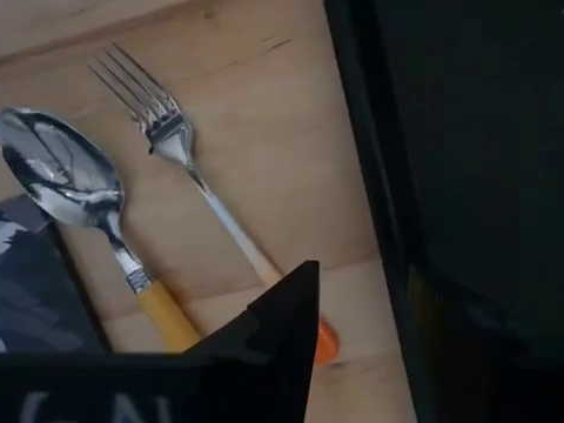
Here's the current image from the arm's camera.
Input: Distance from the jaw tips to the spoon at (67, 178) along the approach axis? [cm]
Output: 7.0 cm
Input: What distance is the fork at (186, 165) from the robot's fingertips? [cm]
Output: 11.0 cm
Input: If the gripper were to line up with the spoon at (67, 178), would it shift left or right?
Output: Left
